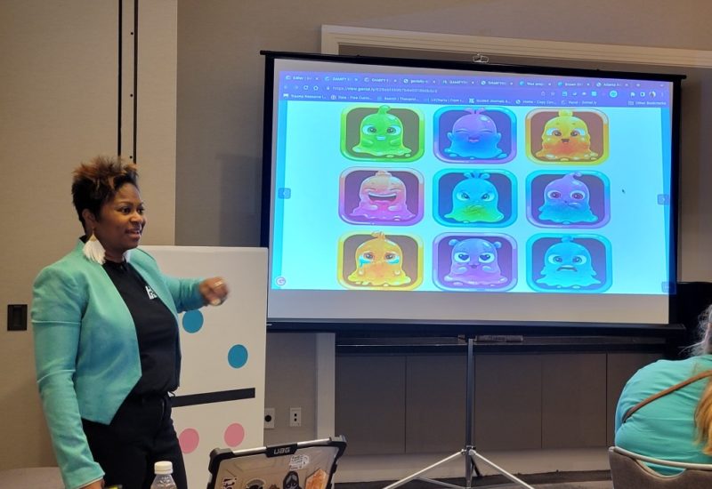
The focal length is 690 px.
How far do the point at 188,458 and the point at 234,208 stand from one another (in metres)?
1.33

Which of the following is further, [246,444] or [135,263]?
[246,444]

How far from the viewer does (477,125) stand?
349 centimetres

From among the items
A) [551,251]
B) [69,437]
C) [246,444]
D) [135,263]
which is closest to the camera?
[69,437]

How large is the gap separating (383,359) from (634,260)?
4.68ft

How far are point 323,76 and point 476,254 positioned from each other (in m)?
1.17

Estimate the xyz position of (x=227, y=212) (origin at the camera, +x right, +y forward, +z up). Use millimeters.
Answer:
(-674, 3604, 170)

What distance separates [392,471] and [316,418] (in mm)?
577

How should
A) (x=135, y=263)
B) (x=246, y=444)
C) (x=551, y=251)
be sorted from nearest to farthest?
1. (x=135, y=263)
2. (x=246, y=444)
3. (x=551, y=251)

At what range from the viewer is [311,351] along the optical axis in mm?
3666

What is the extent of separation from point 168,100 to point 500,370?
2.34 m

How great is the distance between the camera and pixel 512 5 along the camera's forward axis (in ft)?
12.7

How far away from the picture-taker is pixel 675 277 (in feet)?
11.5

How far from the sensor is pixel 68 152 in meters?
2.98

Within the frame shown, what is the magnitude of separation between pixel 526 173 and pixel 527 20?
988 millimetres

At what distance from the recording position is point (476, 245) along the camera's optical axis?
3.44 metres

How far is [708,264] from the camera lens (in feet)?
13.6

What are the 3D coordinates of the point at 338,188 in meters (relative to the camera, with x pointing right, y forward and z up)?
(-0.09, 3.40, 0.28)

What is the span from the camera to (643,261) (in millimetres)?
3506

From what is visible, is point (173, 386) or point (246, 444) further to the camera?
point (246, 444)

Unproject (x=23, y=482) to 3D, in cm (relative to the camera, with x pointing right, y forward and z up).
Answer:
(-125, 258, -89)

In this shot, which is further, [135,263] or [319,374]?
[319,374]

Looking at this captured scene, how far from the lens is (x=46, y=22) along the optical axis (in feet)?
9.73
